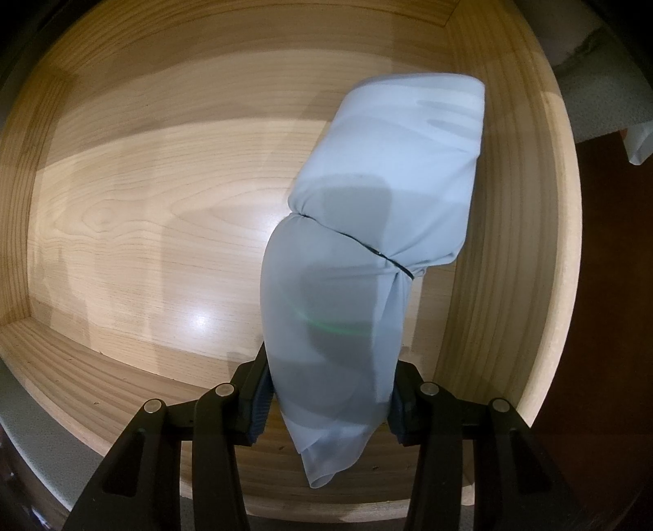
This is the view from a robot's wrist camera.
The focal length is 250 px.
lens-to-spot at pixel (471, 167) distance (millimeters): 71
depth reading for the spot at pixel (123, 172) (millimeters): 104
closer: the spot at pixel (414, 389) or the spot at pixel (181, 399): spot at pixel (414, 389)
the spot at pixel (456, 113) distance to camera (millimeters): 64
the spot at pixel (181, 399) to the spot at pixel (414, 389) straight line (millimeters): 124
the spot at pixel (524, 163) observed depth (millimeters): 60
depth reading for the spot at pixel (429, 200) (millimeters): 72
